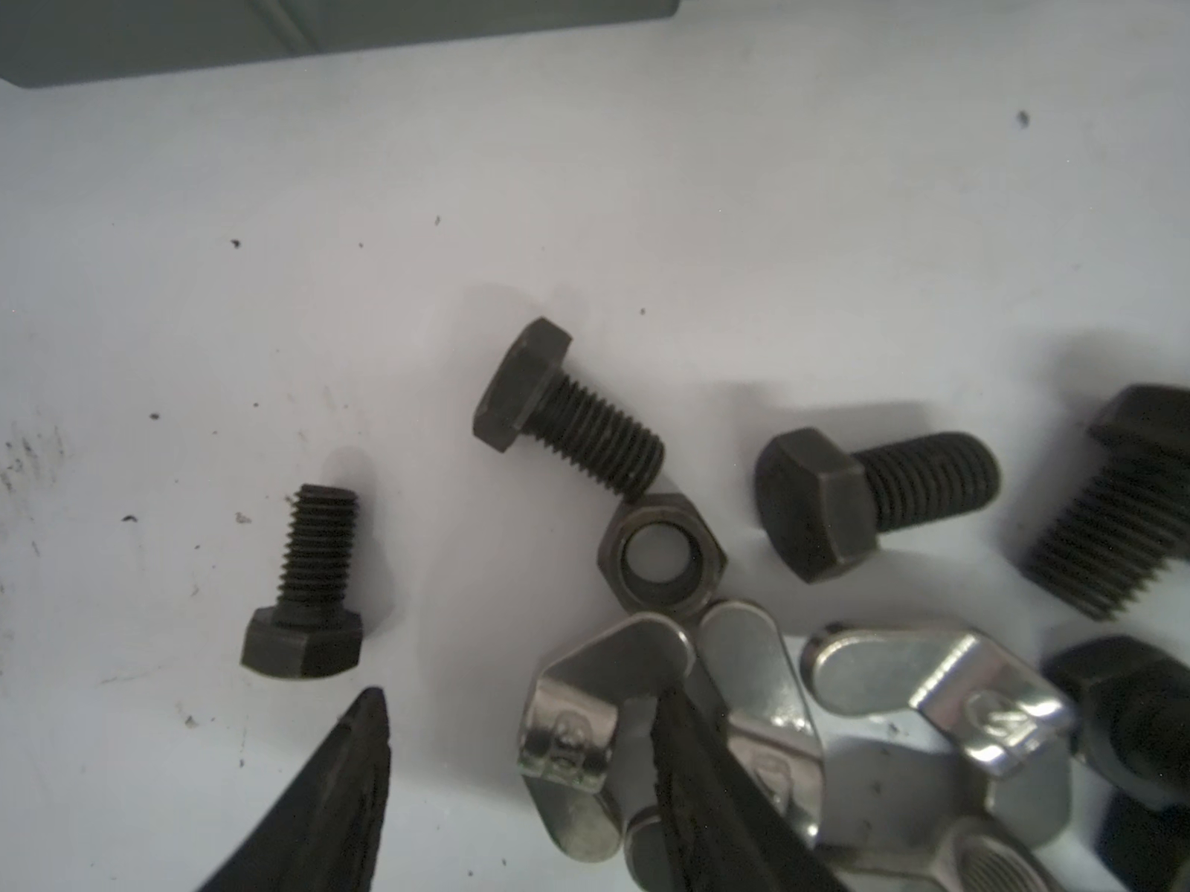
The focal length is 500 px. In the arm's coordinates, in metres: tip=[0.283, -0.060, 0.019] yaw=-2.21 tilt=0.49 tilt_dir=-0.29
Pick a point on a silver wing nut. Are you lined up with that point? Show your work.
Silver wing nut: pixel (581, 725)
Spot straight below the gripper: (518, 723)
Error right in the picture ≈ 0.012 m
Error up in the picture ≈ 0.001 m
Picture right, in the arm's axes = (cos(yaw), sin(yaw)) = (cos(-2.21), sin(-2.21)) = (-0.597, -0.803)
Picture up, in the arm's axes = (-sin(yaw), cos(yaw)) = (0.803, -0.597)
Move = error right × picture right + error up × picture up = 0.012 × (-0.597, -0.803) + 0.001 × (0.803, -0.597) = (-0.006, -0.010) m
New position = tip + move = (0.283, -0.060) + (-0.006, -0.010) = (0.277, -0.070) m
Length of the move = √((-0.006)² + (-0.010)²) = 0.012 m
Lined up (within 0.02 m)? 0.012 < 0.02, so yes
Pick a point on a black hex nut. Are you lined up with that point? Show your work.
Black hex nut: pixel (663, 552)
Spot straight below the gripper: (518, 723)
Error right in the picture ≈ 0.027 m
Error up in the picture ≈ 0.029 m
Picture right, in the arm's axes = (cos(yaw), sin(yaw)) = (cos(-2.21), sin(-2.21)) = (-0.597, -0.803)
Picture up, in the arm's axes = (-sin(yaw), cos(yaw)) = (0.803, -0.597)
Move = error right × picture right + error up × picture up = 0.027 × (-0.597, -0.803) + 0.029 × (0.803, -0.597) = (0.007, -0.039) m
New position = tip + move = (0.283, -0.060) + (0.007, -0.039) = (0.290, -0.099) m
Length of the move = √(0.007² + (-0.039)²) = 0.040 m
Lined up (within 0.02 m)? 0.040 ≥ 0.02, so no
